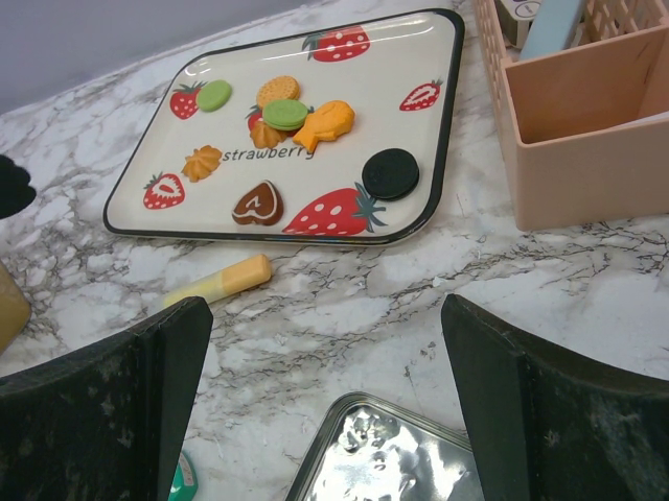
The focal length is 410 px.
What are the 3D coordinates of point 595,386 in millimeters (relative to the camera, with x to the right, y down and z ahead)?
(41, 21, 64)

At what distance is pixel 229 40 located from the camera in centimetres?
54.7

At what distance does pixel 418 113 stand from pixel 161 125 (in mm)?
311

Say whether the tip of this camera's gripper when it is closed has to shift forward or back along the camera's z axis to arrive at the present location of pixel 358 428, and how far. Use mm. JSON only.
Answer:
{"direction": "forward", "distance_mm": 109}

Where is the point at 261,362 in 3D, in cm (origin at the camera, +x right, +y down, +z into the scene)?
(-5.6, 8.1, 30.4)

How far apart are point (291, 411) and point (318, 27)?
0.431 meters

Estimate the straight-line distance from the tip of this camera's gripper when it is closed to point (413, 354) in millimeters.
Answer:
139

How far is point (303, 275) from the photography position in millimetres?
327

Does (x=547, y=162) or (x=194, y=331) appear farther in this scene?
(x=547, y=162)

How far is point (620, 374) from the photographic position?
75mm

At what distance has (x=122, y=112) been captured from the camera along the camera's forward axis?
558mm

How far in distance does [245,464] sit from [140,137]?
0.417 m

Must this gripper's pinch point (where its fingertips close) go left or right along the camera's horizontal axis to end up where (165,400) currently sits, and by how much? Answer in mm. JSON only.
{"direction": "left", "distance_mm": 42}

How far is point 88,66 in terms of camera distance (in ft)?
2.090

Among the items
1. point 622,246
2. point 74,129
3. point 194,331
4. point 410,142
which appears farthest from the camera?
point 74,129

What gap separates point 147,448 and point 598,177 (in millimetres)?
247

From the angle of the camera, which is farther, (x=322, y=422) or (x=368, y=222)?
(x=368, y=222)

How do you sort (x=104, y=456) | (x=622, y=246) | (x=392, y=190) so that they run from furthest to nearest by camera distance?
(x=392, y=190)
(x=622, y=246)
(x=104, y=456)

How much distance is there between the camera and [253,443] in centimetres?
27.8

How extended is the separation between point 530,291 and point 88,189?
0.502 metres

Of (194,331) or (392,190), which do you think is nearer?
(194,331)

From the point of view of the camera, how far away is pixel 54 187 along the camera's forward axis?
0.528m

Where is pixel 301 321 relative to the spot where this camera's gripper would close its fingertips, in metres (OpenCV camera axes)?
(-0.021, 0.032, 0.159)

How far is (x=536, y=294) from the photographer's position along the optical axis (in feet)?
0.845

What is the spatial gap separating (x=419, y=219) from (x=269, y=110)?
0.203 meters

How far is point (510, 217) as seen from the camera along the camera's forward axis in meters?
0.288

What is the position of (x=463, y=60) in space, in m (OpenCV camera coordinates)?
(0.116, -0.179, 0.375)
